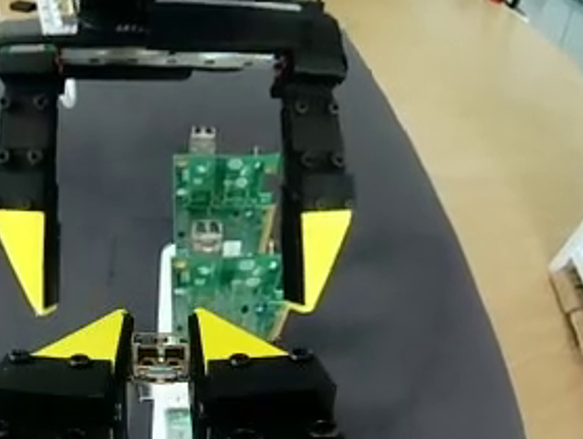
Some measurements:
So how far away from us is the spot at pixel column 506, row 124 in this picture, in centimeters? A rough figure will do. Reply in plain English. From the lens, the spot at pixel column 506, row 124 is about 208 centimeters away.
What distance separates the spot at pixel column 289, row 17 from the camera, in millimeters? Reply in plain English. Seen from the camera, the spot at pixel column 289, row 17 lies at a depth of 156 millimeters.
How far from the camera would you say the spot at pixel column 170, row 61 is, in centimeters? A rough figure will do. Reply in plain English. Along the camera's viewing axis, the spot at pixel column 170, row 61 is 16 centimeters out.
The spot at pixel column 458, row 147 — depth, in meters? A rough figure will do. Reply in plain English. In this image, the depth of the spot at pixel column 458, row 147 is roughly 1.87 meters.
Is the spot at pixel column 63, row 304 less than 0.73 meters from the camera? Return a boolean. true
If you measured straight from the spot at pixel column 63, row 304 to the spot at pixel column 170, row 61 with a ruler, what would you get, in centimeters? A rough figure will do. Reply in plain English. The Euclidean distance from the spot at pixel column 63, row 304 to the spot at pixel column 170, row 61 measures 25 centimeters.
